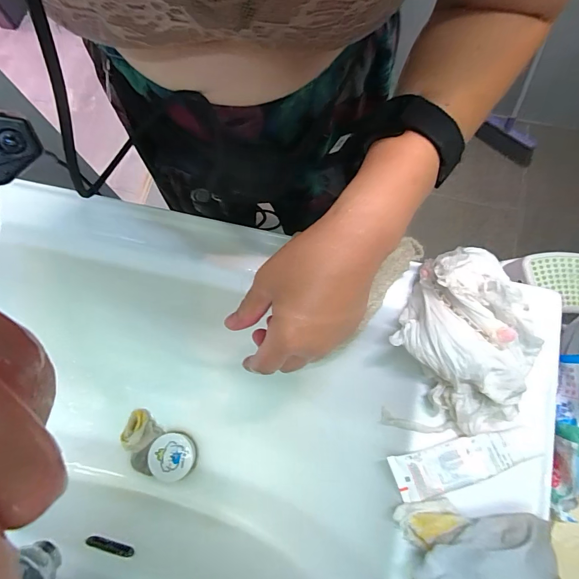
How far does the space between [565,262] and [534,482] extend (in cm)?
110.5

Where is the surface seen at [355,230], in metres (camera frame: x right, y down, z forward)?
(0.042, -0.037, 0.230)

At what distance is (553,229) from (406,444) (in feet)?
4.106

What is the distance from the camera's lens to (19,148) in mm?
169

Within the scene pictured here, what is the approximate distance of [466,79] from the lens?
24.2 centimetres

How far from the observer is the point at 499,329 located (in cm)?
33.1

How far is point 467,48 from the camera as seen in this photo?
241 mm

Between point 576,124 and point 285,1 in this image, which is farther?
point 576,124

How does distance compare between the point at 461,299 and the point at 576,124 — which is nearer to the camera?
the point at 461,299

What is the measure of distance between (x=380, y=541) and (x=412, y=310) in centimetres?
23.2

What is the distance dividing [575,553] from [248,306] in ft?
1.243

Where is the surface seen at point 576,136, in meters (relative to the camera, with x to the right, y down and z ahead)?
(1.126, -0.601, 1.456)

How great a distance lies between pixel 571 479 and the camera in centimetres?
34.5

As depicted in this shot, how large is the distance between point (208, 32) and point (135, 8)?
0.039 metres

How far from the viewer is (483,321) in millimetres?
333

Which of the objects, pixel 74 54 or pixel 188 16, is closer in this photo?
pixel 188 16

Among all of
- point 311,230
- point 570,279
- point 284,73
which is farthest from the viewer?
point 570,279

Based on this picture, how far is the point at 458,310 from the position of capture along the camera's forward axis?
0.342 meters

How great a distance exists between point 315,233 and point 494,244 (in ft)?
4.436

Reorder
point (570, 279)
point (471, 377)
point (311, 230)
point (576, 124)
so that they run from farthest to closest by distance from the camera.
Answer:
point (576, 124) > point (570, 279) > point (471, 377) > point (311, 230)

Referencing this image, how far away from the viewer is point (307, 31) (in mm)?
200

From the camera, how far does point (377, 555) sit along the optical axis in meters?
0.355

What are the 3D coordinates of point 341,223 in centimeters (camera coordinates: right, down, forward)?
(3.3, -4.1, 22.9)
